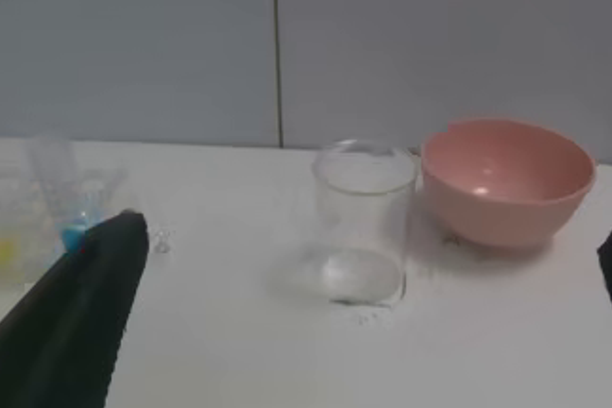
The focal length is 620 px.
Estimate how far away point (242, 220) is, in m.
0.572
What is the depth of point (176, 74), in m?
0.638
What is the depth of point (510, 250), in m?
0.535
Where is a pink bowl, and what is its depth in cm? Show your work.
Pixel: (509, 174)
Edge pixels: (424, 183), (592, 183)
Size in pixels = 592 - 424 = 168 px
Physical size ≈ 14.6 cm
Depth = focal length × physical size / size in pixels = 620 × 14.6 / 168 = 53.9 cm
